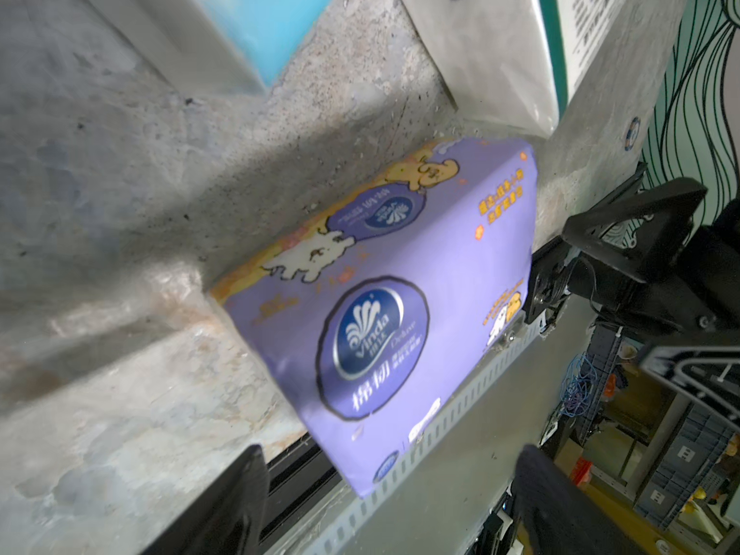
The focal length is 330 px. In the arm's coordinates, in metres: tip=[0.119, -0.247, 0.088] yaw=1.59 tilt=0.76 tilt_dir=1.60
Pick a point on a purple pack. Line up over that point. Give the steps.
Purple pack: at (370, 308)
Spot straight below the gripper: (355, 418)
Error right in the picture ≈ 0.013 m
Error up in the picture ≈ 0.032 m
Picture right, in the arm's axes = (cos(yaw), sin(yaw)) = (cos(1.59), sin(1.59)) = (-0.019, 1.000)
Picture up, in the arm's axes = (-sin(yaw), cos(yaw)) = (-1.000, -0.019)
Move = error right · picture right + error up · picture up = 0.013 · (-0.019, 1.000) + 0.032 · (-1.000, -0.019) = (-0.032, 0.012) m
New position = tip + move = (0.119, -0.247) + (-0.032, 0.012) = (0.087, -0.235) m
Length of the move = √((-0.032)² + 0.012²) = 0.034 m
Lined up before the move (within 0.02 m)? 0.034 ≥ 0.02, so no
